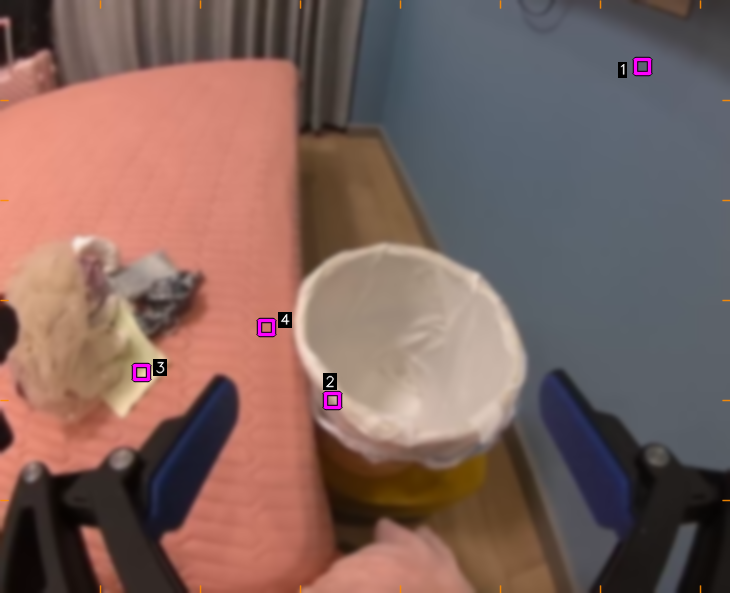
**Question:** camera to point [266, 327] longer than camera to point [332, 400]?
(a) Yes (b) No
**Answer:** (a)

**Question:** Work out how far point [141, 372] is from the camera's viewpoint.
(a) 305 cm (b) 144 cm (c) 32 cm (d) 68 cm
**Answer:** (c)

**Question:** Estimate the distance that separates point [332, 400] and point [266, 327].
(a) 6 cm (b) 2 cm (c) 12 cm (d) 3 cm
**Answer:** (c)

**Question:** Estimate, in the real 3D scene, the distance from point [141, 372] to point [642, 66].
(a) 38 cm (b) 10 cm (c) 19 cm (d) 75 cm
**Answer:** (d)

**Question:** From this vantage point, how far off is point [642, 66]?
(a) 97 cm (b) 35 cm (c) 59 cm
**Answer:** (b)

